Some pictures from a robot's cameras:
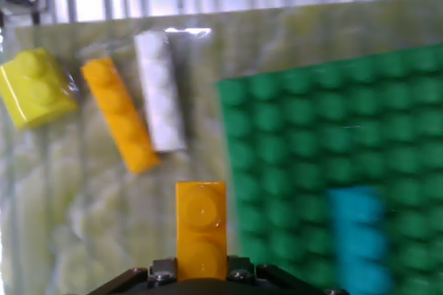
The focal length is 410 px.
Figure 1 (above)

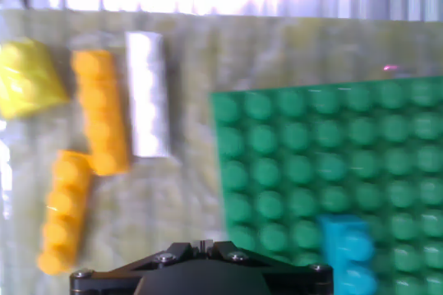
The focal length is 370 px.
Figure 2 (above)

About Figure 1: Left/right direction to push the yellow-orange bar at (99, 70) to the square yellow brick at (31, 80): left.
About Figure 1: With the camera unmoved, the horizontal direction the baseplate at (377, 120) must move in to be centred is left.
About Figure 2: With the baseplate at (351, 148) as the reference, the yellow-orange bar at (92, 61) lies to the left in the picture.
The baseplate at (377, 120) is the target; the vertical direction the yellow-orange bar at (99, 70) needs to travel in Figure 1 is down.
